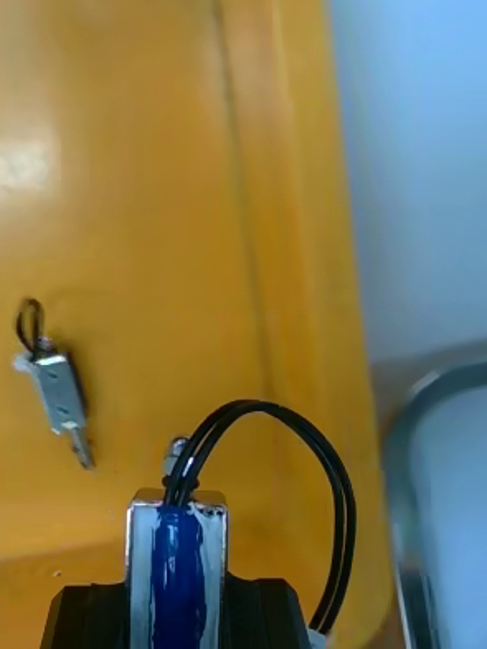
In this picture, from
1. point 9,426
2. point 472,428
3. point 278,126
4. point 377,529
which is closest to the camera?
point 278,126

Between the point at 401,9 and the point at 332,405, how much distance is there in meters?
0.15

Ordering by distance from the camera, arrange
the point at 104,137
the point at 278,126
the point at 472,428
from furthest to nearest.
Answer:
1. the point at 472,428
2. the point at 104,137
3. the point at 278,126

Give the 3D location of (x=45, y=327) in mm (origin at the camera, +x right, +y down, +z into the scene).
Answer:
(-78, 1, 250)

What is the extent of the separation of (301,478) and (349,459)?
0.05m

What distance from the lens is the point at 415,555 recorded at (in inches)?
11.55

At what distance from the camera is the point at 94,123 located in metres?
0.23

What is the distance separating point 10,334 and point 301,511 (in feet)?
0.44

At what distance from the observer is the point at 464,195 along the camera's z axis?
10.38 inches

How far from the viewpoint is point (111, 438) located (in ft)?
0.87

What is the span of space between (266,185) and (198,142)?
0.04m

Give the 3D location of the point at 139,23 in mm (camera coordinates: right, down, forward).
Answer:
(-38, -110, 229)

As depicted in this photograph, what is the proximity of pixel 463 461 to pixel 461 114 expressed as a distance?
5.64 inches

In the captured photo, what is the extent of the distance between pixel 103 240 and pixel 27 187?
0.04 metres

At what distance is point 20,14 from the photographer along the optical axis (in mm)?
222

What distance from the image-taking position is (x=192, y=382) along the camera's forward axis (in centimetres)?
26.4

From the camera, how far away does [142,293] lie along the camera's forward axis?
0.828ft

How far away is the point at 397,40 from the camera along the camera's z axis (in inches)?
9.68

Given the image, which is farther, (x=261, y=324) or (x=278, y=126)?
(x=261, y=324)

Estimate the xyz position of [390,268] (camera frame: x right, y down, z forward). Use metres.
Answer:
(0.058, -0.023, 0.266)

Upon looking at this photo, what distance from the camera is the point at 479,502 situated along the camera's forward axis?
0.29 m

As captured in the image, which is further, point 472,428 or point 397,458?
point 472,428

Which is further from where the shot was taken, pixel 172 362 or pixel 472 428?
pixel 472 428
